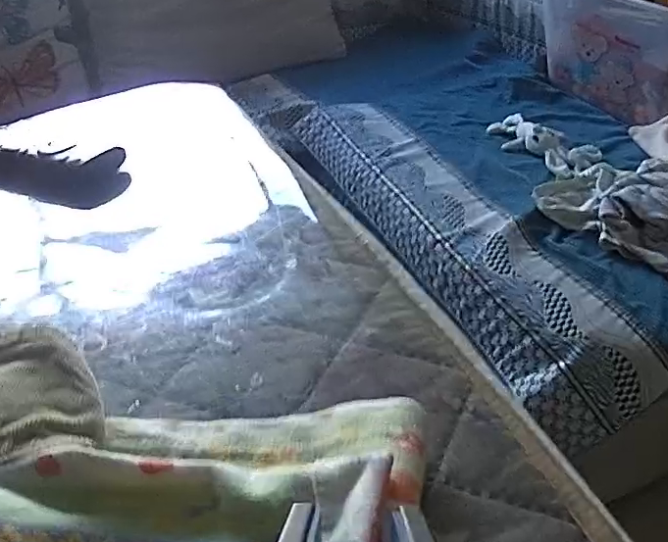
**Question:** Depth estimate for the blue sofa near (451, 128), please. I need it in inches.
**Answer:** 50.0 inches

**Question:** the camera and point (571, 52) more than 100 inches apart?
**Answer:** no

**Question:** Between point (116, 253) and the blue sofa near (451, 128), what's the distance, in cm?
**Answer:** 100.3 centimetres

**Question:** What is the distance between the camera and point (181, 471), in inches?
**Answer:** 7.2 inches

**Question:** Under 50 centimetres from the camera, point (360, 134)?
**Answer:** no

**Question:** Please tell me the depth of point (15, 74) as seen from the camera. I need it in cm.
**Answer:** 156.0 centimetres

